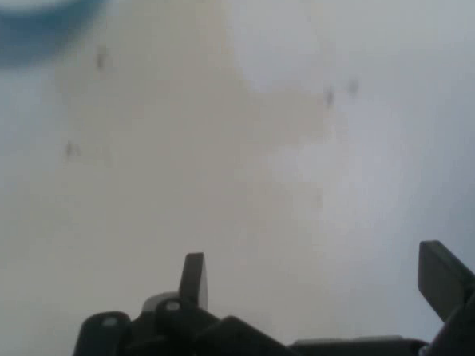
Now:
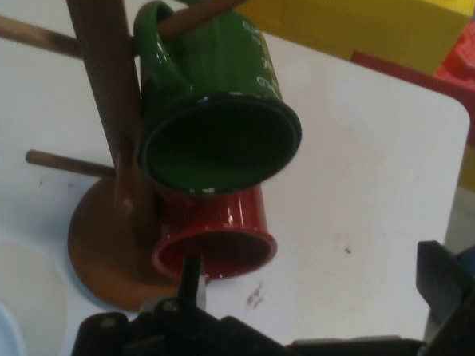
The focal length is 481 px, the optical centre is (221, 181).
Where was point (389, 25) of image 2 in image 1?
out of view
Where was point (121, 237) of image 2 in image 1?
out of view
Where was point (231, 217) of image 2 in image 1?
out of view
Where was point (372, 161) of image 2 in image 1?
out of view
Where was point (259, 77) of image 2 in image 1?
out of view
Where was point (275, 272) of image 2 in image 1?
out of view
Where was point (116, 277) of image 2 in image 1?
out of view
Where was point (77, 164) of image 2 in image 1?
out of view
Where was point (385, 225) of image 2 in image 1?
out of view
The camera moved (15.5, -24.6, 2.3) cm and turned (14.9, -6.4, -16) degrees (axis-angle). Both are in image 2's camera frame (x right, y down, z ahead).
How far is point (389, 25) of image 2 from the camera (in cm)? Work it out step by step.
Match in image 1: out of view, so can't triangulate
Depth by eye ≈ 84.7 cm
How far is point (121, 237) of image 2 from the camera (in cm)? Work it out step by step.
Match in image 1: out of view, so can't triangulate
Depth by eye ≈ 43.8 cm
